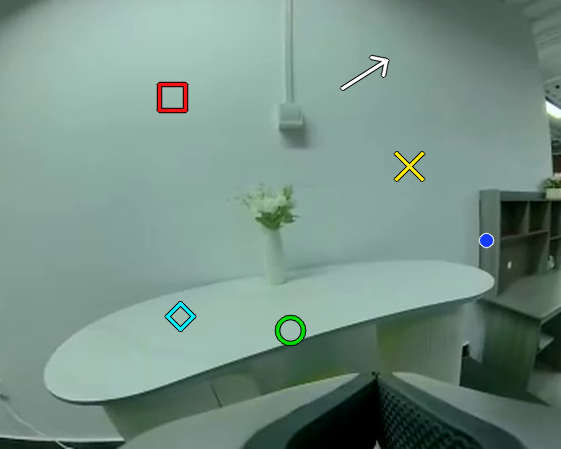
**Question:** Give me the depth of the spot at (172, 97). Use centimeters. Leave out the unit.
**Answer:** 90.6

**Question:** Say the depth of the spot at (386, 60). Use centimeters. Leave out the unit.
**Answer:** 97.3

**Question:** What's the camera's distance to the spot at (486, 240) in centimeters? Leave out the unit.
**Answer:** 103.7

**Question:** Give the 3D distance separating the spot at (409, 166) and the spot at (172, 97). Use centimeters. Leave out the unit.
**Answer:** 101.5

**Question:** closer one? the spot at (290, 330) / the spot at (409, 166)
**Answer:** spot at (290, 330)

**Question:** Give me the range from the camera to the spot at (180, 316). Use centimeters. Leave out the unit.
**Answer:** 65.5

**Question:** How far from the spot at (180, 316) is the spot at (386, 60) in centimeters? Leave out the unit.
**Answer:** 129.2

